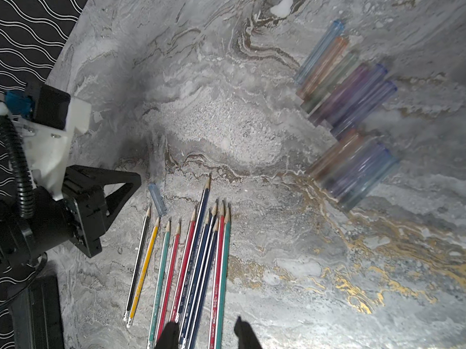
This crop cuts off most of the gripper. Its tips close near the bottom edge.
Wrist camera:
The yellow pencil at x=155, y=228 is located 10 inches from the end effector's fingertips.
